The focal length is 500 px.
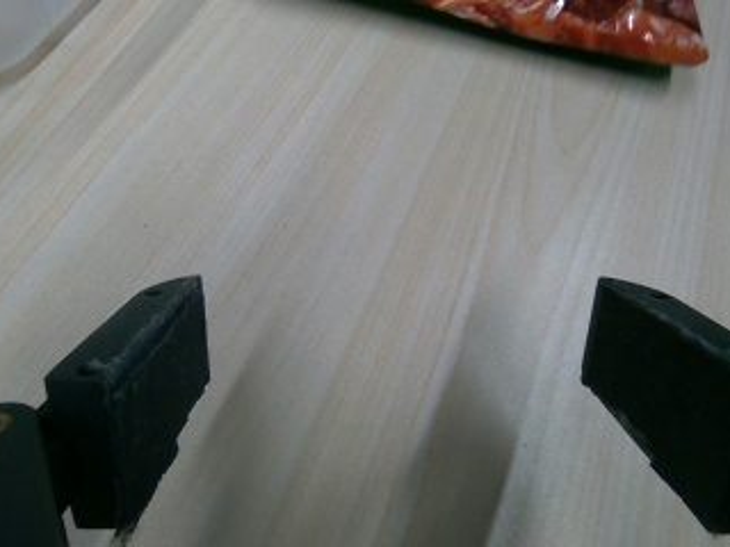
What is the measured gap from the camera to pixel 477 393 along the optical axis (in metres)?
0.124

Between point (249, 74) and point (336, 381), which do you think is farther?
point (249, 74)

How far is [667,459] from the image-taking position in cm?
7.7

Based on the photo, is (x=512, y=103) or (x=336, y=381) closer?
(x=336, y=381)

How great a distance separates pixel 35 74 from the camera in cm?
14.7

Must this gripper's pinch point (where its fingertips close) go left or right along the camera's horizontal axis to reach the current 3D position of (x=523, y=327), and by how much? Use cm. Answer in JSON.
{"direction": "right", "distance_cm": 3.5}

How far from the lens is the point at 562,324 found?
0.134 metres

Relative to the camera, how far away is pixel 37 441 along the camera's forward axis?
5.6 cm

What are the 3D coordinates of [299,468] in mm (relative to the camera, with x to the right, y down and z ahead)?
(-15, 44, 111)

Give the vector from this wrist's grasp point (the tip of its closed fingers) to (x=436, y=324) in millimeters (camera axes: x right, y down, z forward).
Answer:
(12, 6, 16)

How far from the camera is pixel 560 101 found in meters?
0.169

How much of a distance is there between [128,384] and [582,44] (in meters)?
0.178

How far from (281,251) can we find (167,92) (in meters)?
0.065

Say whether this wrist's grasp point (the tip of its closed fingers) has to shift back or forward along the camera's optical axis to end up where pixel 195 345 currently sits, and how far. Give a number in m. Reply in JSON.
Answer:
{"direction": "back", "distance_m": 0.028}

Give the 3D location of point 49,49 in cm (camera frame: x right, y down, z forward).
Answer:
(-9.9, -7.0, 15.1)

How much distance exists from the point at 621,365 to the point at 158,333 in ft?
0.253

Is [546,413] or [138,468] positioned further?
[546,413]

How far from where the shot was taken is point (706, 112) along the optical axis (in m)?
0.174

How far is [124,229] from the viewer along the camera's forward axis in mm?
130

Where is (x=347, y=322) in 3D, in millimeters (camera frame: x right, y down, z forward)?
(-4, 13, 127)

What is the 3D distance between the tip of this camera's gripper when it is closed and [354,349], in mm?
18

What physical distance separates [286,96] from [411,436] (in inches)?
4.24

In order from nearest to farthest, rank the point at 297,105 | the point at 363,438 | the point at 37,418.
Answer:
the point at 37,418 → the point at 363,438 → the point at 297,105

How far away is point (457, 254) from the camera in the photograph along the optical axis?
13.9 cm

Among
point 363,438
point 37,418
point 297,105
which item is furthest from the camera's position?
point 297,105

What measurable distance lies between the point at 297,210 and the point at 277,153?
0.020 metres

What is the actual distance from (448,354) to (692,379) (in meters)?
0.061
